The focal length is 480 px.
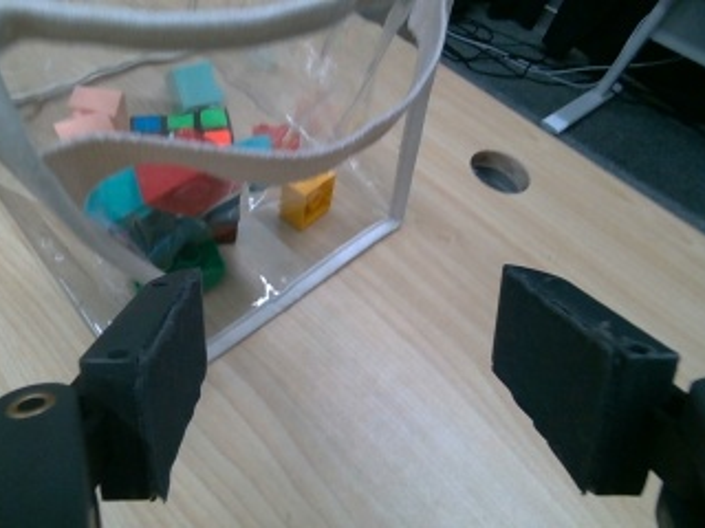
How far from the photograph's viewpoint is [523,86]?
5.670 ft

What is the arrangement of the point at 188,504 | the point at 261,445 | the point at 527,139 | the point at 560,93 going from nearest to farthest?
the point at 188,504
the point at 261,445
the point at 527,139
the point at 560,93

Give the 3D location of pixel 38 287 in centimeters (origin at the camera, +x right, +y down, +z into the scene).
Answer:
(-17.1, 1.3, 24.7)

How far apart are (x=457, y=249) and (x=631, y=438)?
266mm

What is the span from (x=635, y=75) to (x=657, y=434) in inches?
83.67

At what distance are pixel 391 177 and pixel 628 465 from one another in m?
0.304

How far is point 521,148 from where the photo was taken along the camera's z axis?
1.380 ft

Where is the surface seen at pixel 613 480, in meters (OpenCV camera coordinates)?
(0.038, 0.032, 0.073)

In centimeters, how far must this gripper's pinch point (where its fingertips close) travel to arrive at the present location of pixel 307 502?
14.9

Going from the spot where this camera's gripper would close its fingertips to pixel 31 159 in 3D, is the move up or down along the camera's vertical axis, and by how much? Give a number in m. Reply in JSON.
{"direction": "up", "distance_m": 0.031}

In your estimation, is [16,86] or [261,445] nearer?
[261,445]

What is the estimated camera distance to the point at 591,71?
1822 mm

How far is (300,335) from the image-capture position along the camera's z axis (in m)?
0.267

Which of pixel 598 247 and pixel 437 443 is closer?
pixel 437 443

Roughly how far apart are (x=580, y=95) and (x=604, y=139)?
9.02 inches

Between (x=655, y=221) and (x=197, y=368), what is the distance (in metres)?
0.415

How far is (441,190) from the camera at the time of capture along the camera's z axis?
36.5 cm

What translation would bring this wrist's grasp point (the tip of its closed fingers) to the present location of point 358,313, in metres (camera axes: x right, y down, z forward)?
(0.004, 0.023, 0.172)

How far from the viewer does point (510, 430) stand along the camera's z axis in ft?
0.865

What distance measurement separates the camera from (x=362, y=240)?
1.024 feet

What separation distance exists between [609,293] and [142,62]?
0.393 meters

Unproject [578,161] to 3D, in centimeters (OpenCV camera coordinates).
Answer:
(19.2, -8.8, 42.7)

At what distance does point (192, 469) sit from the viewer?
0.214m

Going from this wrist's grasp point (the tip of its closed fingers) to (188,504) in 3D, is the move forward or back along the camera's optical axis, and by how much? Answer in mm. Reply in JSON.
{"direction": "forward", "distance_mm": 93}

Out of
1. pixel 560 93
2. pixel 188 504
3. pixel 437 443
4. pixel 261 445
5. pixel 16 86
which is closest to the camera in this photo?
pixel 188 504

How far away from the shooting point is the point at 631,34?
176.5cm

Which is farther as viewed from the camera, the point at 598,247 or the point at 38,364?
the point at 598,247
